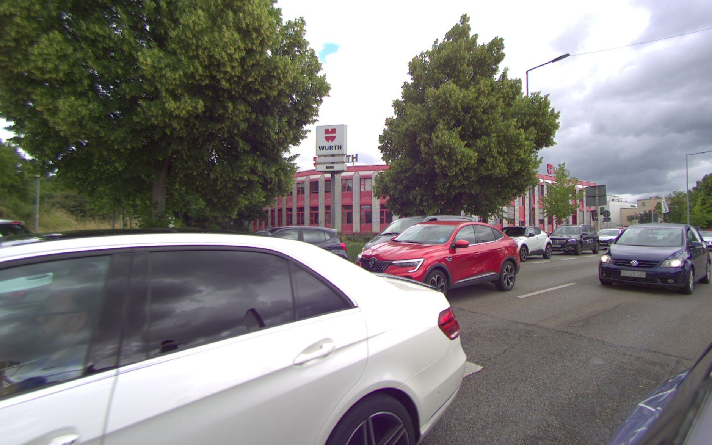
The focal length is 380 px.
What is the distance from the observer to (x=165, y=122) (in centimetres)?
973

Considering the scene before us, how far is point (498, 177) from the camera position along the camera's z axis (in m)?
18.7

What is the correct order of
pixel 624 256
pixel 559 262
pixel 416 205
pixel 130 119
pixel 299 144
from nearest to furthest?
1. pixel 624 256
2. pixel 130 119
3. pixel 299 144
4. pixel 559 262
5. pixel 416 205

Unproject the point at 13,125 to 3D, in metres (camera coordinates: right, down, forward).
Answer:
(-10.21, -2.78, 10.98)

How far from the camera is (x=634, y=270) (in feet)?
28.3

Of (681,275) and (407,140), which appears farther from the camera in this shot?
(407,140)

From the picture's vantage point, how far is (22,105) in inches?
424

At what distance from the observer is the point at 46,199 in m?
31.9

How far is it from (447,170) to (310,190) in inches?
1107

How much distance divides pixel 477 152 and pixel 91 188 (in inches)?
548

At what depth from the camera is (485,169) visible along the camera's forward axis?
56.0 ft

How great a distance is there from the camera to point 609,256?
9550mm

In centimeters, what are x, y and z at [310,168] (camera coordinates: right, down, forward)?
(-531, -610, 4378)

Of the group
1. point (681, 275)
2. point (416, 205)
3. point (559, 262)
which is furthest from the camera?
point (416, 205)

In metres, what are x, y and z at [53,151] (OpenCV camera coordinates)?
(-8.35, -1.90, 10.22)

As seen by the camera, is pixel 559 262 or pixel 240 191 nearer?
pixel 240 191

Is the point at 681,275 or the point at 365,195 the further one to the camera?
the point at 365,195

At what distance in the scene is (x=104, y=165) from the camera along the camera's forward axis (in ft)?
38.4

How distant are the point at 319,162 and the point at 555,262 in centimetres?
1753

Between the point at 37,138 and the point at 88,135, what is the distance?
220cm

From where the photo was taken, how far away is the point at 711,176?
57751 mm

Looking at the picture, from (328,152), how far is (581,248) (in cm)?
1667

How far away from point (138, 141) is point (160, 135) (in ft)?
2.61
